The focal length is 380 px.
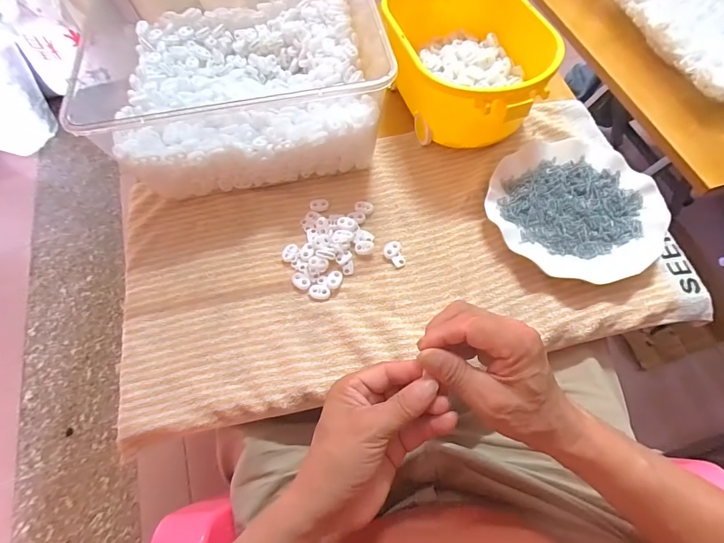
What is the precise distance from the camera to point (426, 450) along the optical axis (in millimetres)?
368

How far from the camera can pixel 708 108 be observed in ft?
1.65

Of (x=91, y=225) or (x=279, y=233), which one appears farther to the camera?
(x=91, y=225)

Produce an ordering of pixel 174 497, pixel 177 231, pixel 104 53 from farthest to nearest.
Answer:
pixel 104 53 → pixel 174 497 → pixel 177 231

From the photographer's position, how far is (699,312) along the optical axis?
390 millimetres

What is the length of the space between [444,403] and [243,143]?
0.32m

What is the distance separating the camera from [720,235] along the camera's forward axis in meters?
0.95

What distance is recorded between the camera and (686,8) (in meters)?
0.53

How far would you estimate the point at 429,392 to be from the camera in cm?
27.9

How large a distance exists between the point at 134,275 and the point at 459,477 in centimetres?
40.1

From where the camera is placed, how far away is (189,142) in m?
0.40

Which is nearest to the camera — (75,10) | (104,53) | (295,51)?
(295,51)

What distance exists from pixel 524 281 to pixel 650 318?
12.7 centimetres

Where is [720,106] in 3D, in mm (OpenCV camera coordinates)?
(476, -220, 502)

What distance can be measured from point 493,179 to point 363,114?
166 millimetres

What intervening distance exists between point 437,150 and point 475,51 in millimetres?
139

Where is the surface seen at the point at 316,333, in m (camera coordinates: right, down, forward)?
(-0.046, 0.063, 0.383)

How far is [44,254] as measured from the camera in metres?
1.09

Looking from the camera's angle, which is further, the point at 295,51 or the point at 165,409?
the point at 295,51

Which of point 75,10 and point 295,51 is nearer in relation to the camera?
point 295,51

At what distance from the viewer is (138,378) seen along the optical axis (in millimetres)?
370

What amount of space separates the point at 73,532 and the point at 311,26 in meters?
0.97

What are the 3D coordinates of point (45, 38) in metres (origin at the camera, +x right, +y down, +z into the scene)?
(-0.971, -0.713, 1.154)
